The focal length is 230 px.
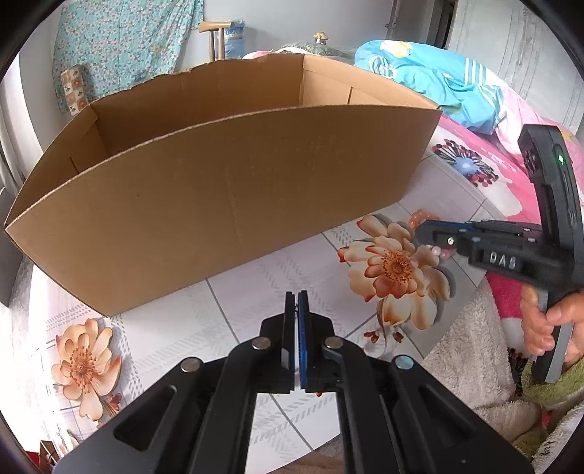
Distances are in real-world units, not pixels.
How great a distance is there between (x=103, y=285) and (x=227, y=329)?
0.284 feet

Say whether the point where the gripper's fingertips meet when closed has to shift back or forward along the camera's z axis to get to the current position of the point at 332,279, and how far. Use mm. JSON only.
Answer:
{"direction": "forward", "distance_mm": 31}

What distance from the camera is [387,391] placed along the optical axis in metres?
0.06

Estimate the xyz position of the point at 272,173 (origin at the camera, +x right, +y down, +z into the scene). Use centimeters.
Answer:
(-1.0, -3.5, 10.5)

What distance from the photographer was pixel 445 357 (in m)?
0.14

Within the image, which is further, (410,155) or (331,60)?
(331,60)

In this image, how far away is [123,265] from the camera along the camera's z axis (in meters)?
0.10

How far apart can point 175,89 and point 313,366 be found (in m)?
0.27

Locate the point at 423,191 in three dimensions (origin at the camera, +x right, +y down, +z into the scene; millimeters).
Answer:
(151, -62, 222)

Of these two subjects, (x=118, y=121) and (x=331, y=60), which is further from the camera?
(x=331, y=60)

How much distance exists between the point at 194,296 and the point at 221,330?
0.03 meters

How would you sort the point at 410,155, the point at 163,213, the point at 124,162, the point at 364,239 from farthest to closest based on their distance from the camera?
the point at 364,239 > the point at 410,155 > the point at 163,213 > the point at 124,162

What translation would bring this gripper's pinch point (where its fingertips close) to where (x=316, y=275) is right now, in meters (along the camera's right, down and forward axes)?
(0.018, -0.013, 0.031)

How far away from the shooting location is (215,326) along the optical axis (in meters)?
0.14

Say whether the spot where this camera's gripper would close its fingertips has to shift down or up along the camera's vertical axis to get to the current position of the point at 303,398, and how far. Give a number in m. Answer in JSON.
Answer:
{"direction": "down", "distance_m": 0.057}

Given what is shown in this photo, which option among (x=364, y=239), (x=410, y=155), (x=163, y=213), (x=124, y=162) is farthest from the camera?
(x=364, y=239)

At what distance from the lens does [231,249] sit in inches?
5.50

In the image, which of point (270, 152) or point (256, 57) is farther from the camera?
point (256, 57)

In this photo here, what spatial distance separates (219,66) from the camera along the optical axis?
18.2 cm

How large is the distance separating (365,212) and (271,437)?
0.625 ft

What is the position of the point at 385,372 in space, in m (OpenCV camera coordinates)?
(0.034, 0.047, 0.068)

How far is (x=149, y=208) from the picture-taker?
0.08m

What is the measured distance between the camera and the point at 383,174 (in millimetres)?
154

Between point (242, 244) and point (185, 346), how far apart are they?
0.08m

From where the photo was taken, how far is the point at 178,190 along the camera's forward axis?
0.277 ft

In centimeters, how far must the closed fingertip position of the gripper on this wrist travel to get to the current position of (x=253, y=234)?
4.9

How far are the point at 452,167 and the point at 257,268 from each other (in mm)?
295
